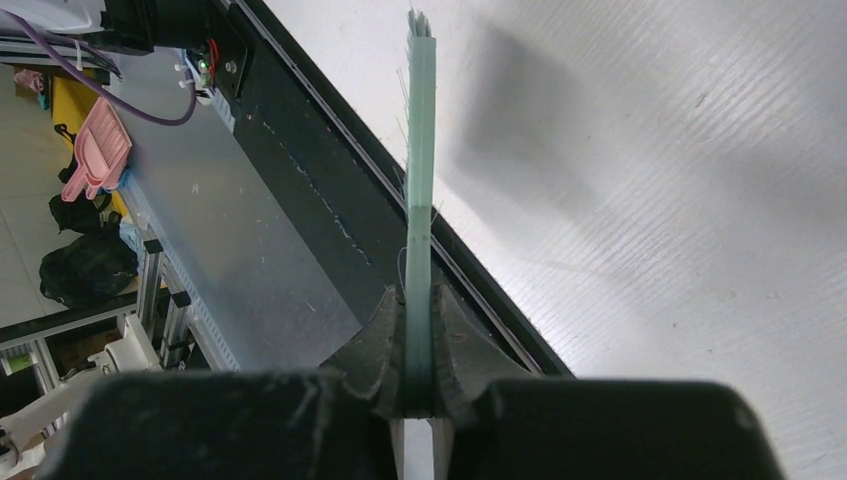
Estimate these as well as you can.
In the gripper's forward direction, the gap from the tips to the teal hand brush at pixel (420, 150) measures 21 mm.
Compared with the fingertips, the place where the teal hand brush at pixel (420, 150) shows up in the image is higher.
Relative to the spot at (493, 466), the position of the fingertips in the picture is higher.
